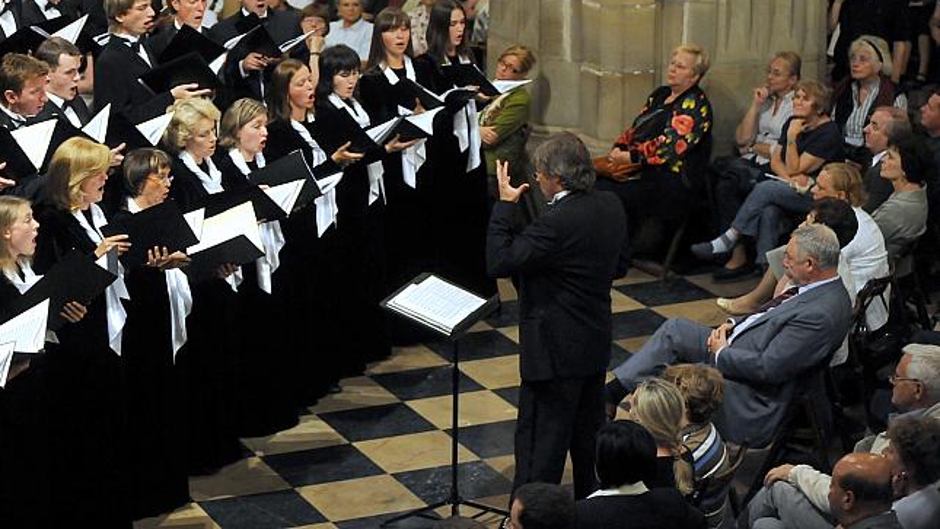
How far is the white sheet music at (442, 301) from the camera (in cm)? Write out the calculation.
Opposite edges: (382, 305), (488, 300)
Real size ~ 38.4 cm
Apparent size = sqrt((488 - 382)**2 + (305 - 300)**2) = 106 px
Focal length ~ 2230 px
Depth = focal length * real size / apparent size = 2230 * 38.4 / 106 = 807.8 cm
